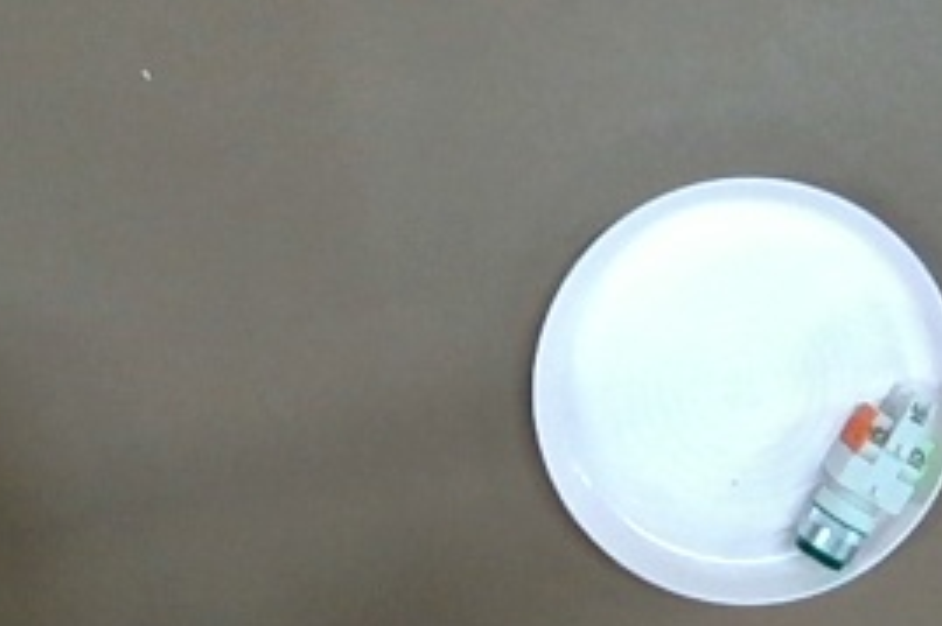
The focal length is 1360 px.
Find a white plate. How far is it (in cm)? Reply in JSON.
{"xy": [719, 330], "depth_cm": 59.5}
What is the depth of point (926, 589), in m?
0.600
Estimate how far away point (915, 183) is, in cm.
59.2
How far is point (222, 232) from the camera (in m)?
0.602
